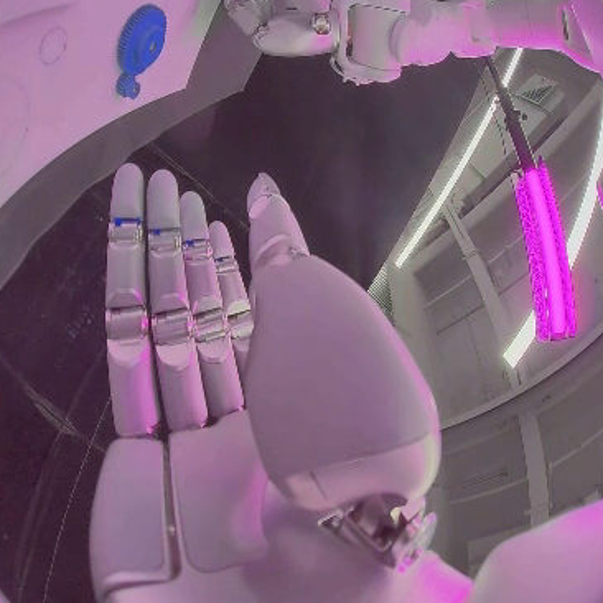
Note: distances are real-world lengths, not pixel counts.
The distance separating point 139,101 and point 425,180 is roughly 120.8 cm.
The distance separating point 394,99 and point 180,42 is roughly 89.6 cm.
The distance separating point 93,259 and point 104,191 is roughly 22.5 cm.
Looking at point 394,99 and point 468,416, what sits nearer the lens is point 394,99.
